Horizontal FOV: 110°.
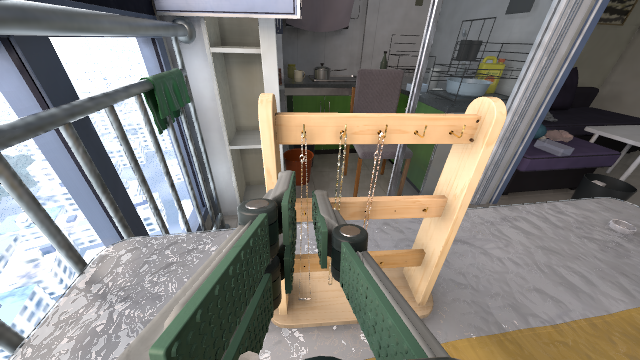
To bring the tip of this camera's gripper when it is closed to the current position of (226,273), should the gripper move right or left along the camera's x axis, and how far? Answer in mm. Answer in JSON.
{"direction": "left", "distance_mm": 17}

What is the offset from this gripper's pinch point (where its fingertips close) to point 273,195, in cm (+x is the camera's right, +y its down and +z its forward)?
(-1.5, -1.9, -4.2)

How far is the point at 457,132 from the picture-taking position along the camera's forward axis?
0.747 feet

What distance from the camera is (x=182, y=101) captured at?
0.932 m

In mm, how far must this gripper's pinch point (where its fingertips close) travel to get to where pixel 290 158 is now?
1923

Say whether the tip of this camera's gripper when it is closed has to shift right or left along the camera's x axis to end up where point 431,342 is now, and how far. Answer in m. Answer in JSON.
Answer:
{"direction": "right", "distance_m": 0.047}

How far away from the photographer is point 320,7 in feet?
6.686

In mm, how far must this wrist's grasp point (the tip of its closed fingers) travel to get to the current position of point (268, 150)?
71

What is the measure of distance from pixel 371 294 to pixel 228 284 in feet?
0.168

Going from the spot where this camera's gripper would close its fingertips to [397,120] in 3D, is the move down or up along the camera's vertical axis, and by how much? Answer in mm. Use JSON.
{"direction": "up", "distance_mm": 84}

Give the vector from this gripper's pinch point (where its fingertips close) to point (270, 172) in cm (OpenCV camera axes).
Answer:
(-3.5, -3.5, 4.2)

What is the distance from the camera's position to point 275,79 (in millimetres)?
1181

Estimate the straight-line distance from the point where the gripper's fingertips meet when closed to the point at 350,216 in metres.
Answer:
0.115

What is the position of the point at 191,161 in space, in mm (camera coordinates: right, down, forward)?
(-734, -106, 1292)

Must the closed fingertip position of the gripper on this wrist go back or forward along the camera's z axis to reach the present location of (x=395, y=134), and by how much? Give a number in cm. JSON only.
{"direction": "forward", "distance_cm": 5.0}

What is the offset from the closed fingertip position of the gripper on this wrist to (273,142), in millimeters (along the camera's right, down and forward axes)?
(-29, -61, 27)

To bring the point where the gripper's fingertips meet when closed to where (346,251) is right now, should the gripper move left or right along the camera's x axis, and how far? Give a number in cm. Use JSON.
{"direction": "right", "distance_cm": 2.5}

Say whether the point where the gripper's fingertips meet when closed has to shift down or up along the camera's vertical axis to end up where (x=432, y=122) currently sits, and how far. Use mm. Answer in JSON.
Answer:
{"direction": "up", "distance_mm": 83}

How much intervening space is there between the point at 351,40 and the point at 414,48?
2.445 feet

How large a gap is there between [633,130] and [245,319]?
348.3 cm
